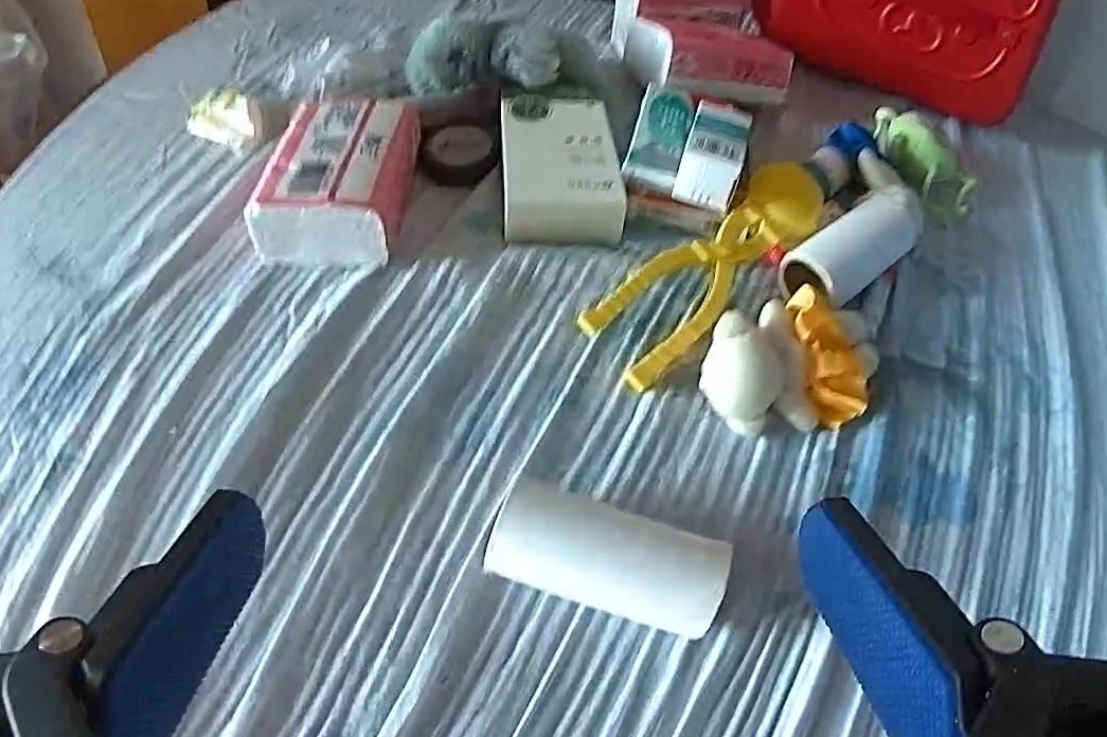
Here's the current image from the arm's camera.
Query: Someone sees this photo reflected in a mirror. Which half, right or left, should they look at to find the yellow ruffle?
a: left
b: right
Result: a
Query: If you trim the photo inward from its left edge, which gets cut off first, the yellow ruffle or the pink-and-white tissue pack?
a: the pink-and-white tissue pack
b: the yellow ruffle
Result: a
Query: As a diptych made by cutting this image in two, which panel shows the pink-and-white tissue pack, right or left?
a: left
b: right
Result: a
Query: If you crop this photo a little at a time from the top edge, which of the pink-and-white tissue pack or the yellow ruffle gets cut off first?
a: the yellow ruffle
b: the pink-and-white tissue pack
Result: b
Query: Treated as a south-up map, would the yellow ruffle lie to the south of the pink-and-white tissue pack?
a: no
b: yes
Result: a
